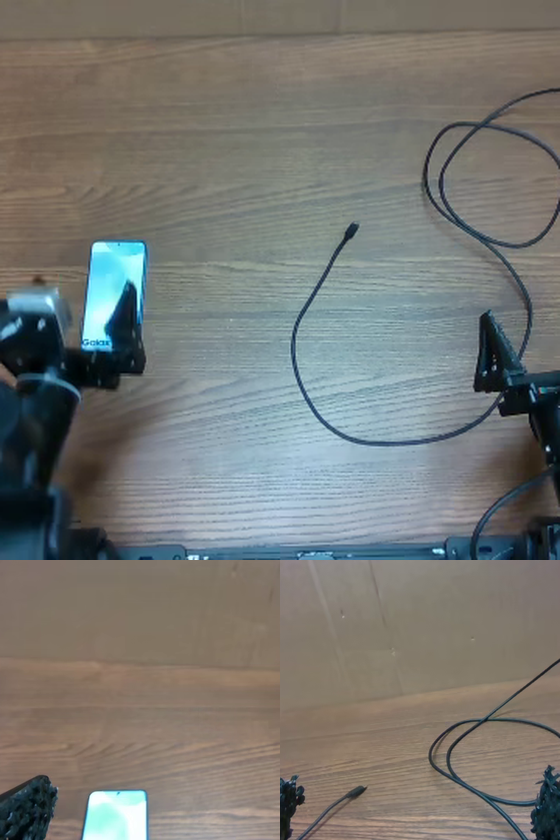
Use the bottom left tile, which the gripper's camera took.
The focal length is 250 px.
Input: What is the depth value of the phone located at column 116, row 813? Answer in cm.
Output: 31.0
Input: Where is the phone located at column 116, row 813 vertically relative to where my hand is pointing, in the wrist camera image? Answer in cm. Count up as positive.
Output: -19.0
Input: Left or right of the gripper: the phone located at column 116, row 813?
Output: left
